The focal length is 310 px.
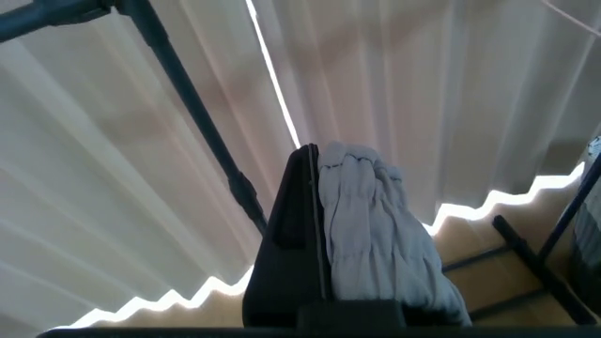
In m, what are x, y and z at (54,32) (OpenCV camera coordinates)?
(-0.413, -0.228, 0.522)

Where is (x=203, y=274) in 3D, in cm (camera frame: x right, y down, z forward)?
(-36.8, 42.4, 119.9)

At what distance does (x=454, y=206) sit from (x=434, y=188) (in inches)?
9.30

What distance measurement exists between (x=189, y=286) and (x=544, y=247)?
1240 mm

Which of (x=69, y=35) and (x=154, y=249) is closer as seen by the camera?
(x=69, y=35)

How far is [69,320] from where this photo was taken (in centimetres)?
123.3

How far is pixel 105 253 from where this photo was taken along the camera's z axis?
0.979m

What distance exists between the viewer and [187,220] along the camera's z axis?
36.28 inches

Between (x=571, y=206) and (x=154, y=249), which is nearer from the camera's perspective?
(x=571, y=206)

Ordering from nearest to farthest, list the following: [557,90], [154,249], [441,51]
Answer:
[441,51] < [557,90] < [154,249]

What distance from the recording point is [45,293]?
1.080m

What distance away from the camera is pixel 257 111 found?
718 mm

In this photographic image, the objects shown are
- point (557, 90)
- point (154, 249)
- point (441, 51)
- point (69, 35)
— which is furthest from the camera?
point (154, 249)

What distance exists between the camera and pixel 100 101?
0.617m

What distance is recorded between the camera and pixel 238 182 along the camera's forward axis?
437 millimetres

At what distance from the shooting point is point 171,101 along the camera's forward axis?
63.8 cm

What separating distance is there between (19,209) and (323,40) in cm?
87.2

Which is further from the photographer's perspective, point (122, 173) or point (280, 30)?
point (122, 173)

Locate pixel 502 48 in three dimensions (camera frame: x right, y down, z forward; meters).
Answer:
(0.485, -0.278, 0.719)

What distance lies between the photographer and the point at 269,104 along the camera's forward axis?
70.3 centimetres

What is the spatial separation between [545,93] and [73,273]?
5.115 feet

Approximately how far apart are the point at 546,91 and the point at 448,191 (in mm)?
413

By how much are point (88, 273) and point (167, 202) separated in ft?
1.611
